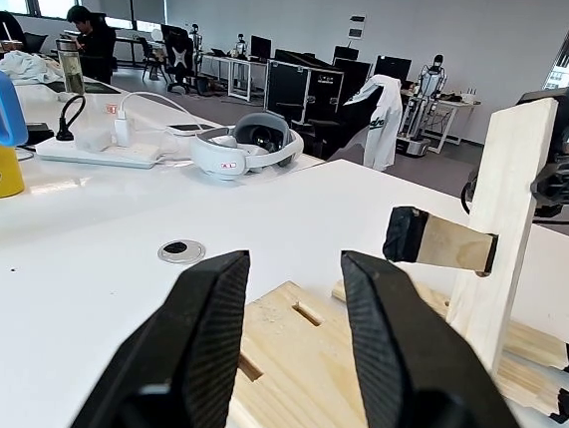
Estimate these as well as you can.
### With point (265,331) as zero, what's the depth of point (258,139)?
Along the viewing axis, point (258,139) lies beyond point (265,331) by 53.9 centimeters.

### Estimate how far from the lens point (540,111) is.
Relative to the camera, point (540,111) sits at a depth of 20.1 centimeters.

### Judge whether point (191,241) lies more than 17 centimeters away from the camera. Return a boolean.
true

